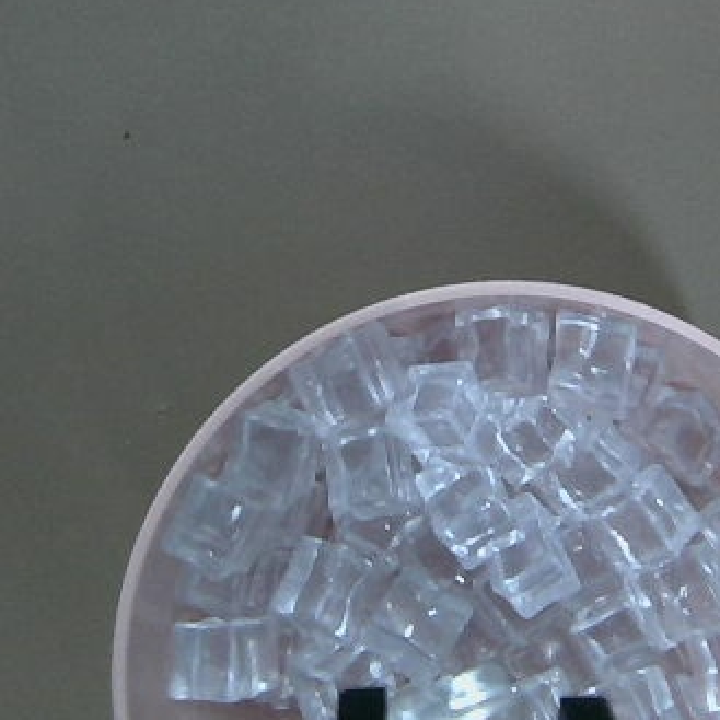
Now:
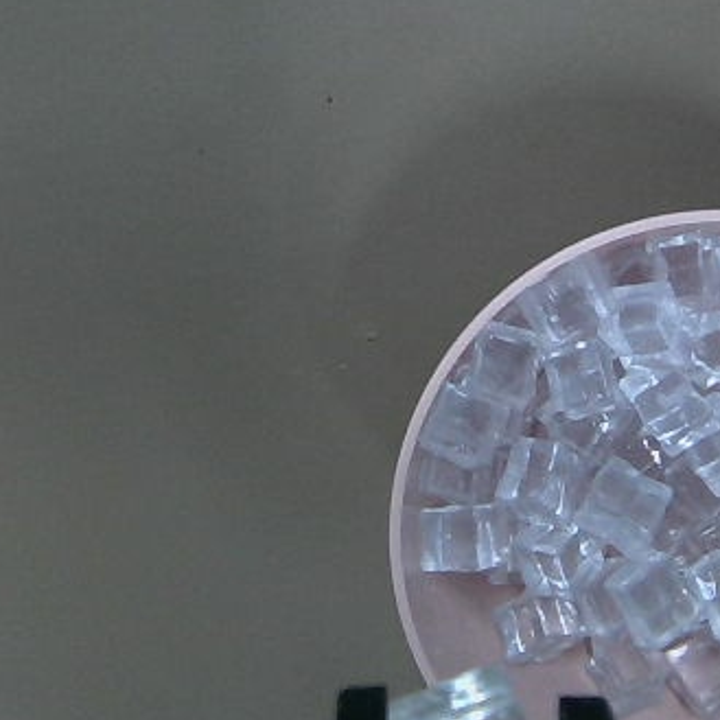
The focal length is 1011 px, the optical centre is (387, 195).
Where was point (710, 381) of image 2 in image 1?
[523, 479]
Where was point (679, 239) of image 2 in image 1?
[493, 312]
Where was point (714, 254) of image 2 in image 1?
[530, 331]
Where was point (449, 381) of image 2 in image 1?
[202, 473]
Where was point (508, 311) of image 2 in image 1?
[278, 390]
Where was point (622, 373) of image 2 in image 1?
[418, 467]
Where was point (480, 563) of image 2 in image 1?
[232, 692]
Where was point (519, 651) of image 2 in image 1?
out of view
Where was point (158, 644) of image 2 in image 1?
out of view
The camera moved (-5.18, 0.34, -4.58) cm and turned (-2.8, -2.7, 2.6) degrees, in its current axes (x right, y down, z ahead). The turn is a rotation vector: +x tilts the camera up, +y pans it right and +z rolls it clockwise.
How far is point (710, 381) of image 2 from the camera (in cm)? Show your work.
Match in image 1: (523, 479)
Lens distortion: small
Without the rotation = (523, 479) rotated by (2.8, 2.7, -2.6) degrees = (581, 421)
Parallax in x = 581 - 710 = -129 px
Pixels from centre = 581 - 387 = 194 px
Depth = (focal length * move right - pixels from centre * move ahead) / parallax = (1011 * (-5.18) - 194 * (-4.58)) / (-129) = (-5236.98 - (-888.52)) / (-129) = -4348.46 / (-129) = 33.7 cm
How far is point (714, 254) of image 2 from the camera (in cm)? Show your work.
Match in image 1: (530, 331)
Lens distortion: small
Without the rotation = (530, 331) rotated by (2.8, 2.7, -2.6) degrees = (583, 274)
Parallax in x = 583 - 714 = -131 px
Pixels from centre = 583 - 387 = 196 px
Depth = (focal length * move right - pixels from centre * move ahead) / parallax = (1011 * (-5.18) - 196 * (-4.58)) / (-131) = (-5236.98 - (-897.68)) / (-131) = -4339.3 / (-131) = 33.1 cm
